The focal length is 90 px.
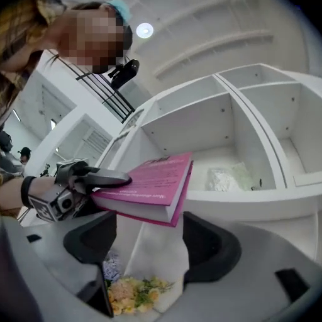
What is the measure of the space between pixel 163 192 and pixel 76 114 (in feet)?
6.79

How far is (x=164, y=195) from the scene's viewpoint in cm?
9.9

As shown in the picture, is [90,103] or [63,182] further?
[90,103]

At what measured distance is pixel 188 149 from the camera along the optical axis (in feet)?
1.63

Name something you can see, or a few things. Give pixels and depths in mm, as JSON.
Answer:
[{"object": "book", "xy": [152, 182], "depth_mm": 141}]

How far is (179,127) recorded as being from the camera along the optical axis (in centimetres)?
39.9

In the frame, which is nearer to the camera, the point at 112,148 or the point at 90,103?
the point at 112,148

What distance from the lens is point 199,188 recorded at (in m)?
0.37

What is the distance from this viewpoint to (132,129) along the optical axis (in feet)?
1.47

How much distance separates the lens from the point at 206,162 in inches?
16.46

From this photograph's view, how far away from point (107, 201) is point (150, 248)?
1.114 feet

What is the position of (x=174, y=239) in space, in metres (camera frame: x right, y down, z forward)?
(0.058, 0.289, 0.294)

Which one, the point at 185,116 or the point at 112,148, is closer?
the point at 185,116

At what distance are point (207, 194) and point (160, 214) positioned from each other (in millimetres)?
84

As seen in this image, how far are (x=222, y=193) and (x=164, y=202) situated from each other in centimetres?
9.8

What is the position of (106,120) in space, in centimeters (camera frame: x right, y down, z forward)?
(-107.4, -81.4, 163.5)

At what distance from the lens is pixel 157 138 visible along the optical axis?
0.49 meters

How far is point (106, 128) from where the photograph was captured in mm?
1625
